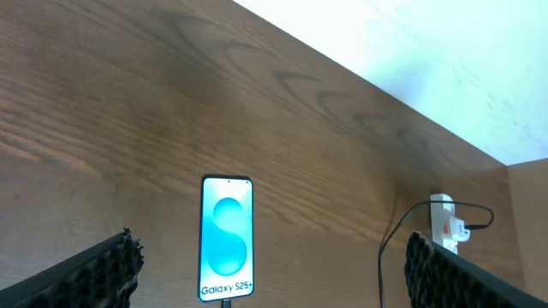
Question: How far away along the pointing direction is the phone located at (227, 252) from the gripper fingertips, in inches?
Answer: 8.0 in

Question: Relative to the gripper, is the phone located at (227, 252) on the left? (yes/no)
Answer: yes

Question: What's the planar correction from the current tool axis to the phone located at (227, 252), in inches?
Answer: left 2.5 in, down 8.2 in

